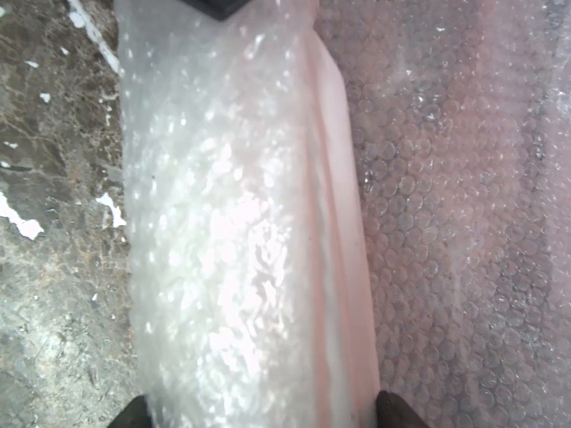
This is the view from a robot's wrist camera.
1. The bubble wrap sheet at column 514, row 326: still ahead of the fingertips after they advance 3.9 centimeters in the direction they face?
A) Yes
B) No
A
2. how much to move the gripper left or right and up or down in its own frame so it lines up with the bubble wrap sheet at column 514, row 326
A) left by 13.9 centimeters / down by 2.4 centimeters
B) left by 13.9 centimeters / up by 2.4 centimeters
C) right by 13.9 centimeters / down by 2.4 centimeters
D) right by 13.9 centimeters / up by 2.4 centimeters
C
